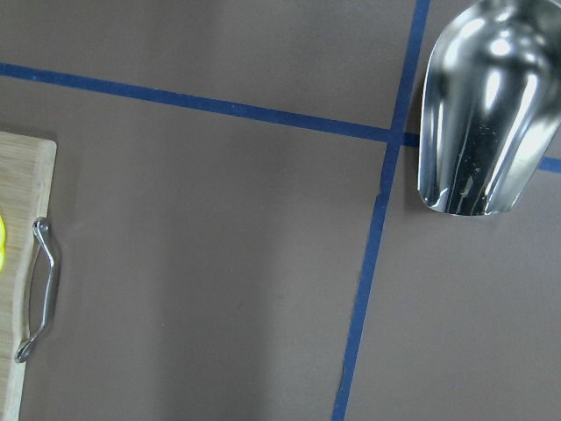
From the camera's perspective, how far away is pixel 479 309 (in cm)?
30.9

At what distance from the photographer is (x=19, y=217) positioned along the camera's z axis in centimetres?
31.1

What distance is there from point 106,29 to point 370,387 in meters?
0.35

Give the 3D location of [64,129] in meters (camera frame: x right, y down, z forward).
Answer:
(-0.172, -0.063, 0.321)

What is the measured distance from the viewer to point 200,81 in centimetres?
31.2

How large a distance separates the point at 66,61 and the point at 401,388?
36.7cm

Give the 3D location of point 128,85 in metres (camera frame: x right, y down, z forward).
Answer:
(-0.119, -0.096, 0.316)

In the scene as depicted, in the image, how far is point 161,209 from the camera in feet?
1.05

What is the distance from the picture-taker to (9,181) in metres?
0.31

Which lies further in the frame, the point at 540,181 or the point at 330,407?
the point at 330,407

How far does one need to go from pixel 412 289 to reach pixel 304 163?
12.8 centimetres

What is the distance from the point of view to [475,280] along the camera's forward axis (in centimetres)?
30.8

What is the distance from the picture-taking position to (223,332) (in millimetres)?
324

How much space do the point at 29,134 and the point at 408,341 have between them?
1.120 feet

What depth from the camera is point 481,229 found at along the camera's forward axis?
0.30 metres

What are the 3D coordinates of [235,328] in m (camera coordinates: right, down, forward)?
(-0.037, 0.095, 0.323)

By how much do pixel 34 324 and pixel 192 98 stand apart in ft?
0.74

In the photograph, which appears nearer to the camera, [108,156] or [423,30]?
[423,30]

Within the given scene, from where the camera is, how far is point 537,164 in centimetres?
28.0

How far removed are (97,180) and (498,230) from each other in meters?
0.31
